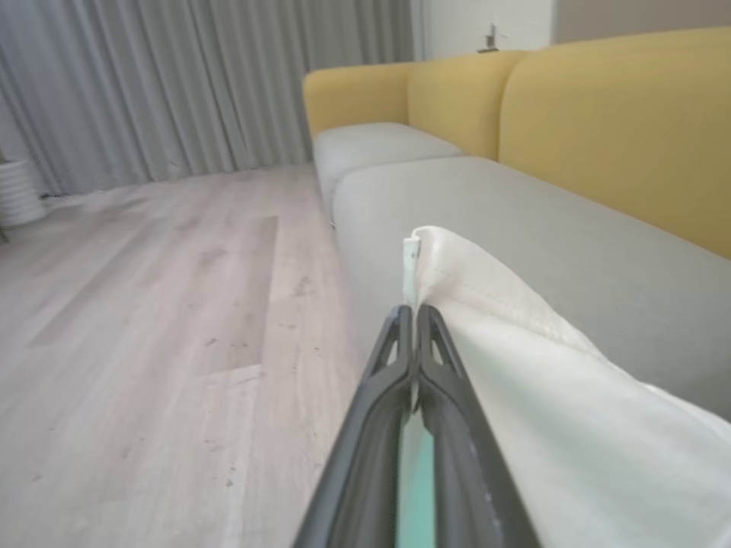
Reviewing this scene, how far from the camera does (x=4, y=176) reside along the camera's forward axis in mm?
2279

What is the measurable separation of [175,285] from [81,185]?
2296mm

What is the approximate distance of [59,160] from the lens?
2.973 meters

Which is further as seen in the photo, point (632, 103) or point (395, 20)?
point (395, 20)

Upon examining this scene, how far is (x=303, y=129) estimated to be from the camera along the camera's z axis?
3159mm

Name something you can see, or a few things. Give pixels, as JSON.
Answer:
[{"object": "jersey", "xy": [535, 380]}]

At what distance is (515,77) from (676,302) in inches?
39.13

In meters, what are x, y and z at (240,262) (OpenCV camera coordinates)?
(-0.498, -0.046, 1.569)

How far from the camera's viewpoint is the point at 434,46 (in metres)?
2.572

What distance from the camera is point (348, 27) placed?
114.55 inches

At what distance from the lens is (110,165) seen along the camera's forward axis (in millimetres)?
3058

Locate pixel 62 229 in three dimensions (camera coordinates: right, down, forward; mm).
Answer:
(-1710, -250, 2278)

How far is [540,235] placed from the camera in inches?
23.47

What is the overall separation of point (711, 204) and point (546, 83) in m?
0.594

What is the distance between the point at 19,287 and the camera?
1616 millimetres

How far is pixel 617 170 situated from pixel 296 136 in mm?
2816

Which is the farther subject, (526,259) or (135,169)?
(135,169)

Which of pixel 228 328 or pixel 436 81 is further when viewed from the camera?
pixel 436 81
